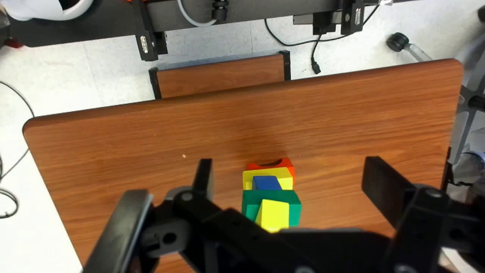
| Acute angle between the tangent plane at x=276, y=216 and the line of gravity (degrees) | 59 |
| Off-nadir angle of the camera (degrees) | 24 |
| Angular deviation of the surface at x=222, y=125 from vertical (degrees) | 90 |
